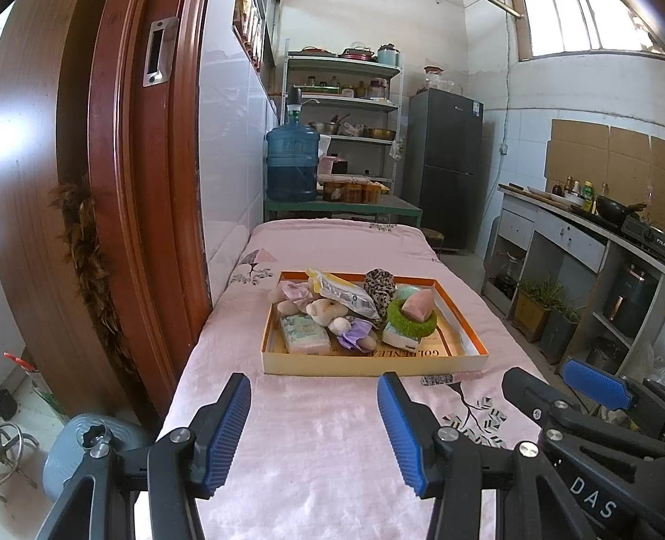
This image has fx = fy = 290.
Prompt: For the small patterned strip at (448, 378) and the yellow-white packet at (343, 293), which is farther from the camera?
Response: The yellow-white packet.

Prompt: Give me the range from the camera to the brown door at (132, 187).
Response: Roughly 29.5 cm.

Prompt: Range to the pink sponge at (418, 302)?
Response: Roughly 37.7 cm.

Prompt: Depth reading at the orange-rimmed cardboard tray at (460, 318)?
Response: Roughly 42.5 cm.

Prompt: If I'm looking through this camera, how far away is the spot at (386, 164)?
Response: Roughly 253.0 cm.

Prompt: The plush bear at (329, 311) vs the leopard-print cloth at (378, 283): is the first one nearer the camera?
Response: Yes.

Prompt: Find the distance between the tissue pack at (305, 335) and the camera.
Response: Roughly 35.9 cm.

